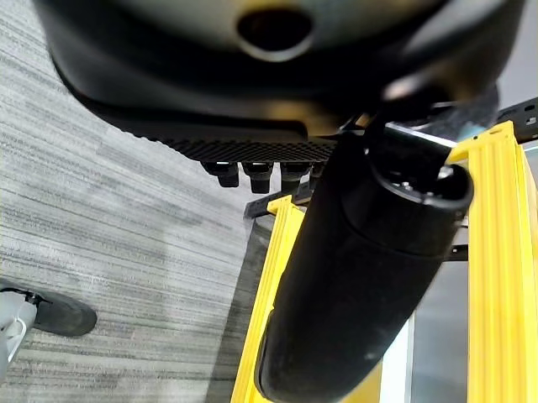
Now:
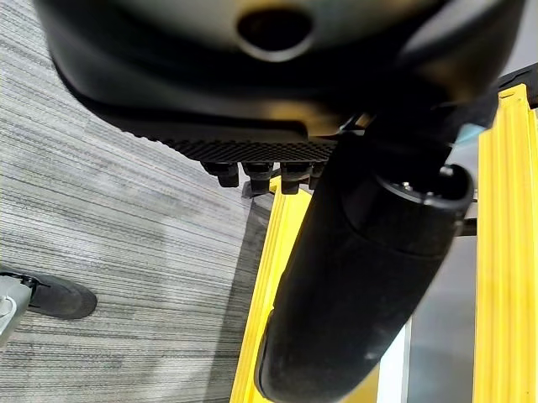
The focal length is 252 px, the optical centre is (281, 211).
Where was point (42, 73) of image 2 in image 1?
[59, 99]
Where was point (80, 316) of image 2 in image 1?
[79, 334]
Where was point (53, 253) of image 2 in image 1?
[58, 269]
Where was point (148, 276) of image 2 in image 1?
[148, 295]
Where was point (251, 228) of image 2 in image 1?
[252, 248]
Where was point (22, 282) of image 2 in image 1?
[26, 299]
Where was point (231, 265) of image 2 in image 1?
[231, 285]
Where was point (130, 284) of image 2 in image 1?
[131, 302]
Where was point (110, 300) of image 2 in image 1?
[110, 318]
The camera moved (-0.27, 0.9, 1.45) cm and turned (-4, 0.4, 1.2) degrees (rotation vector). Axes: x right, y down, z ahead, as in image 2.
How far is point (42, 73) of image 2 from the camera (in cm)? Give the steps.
In image 1: (59, 99)
Lens distortion: small
Without the rotation = (59, 99) rotated by (4, -0.4, -1.2) degrees = (46, 81)
Disparity in y = 81 - 73 = 8 px, too small to triangulate
Depth by eye ~ 45.3 cm
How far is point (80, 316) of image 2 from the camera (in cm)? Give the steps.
In image 1: (79, 334)
Lens distortion: small
Without the rotation = (79, 334) rotated by (4, -0.4, -1.2) degrees = (85, 318)
Disparity in x = 85 - 80 = 5 px, too small to triangulate
Depth by eye ~ 45.5 cm
